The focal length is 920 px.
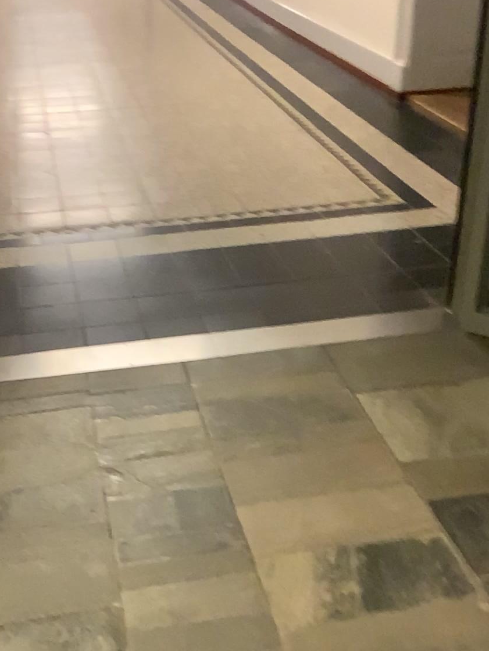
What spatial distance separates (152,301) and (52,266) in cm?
51

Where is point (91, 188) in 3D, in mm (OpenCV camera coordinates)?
(-729, -653, 4368)

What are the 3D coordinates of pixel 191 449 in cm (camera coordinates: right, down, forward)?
(-14, 33, 247)

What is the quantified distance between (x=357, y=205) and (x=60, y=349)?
185cm

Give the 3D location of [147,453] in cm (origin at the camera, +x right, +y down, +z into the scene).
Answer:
(-26, 34, 244)

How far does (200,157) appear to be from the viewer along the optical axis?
4702 mm

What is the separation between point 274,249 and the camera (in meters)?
3.70

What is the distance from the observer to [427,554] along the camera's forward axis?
210cm

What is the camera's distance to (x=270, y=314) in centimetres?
318

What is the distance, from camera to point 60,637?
73.0 inches

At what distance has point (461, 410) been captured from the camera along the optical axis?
261 centimetres

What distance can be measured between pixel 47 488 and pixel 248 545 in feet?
1.81

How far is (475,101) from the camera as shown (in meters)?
2.78

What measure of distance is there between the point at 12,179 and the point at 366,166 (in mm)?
1761

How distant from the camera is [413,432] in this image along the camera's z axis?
252 centimetres

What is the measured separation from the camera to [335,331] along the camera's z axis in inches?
121
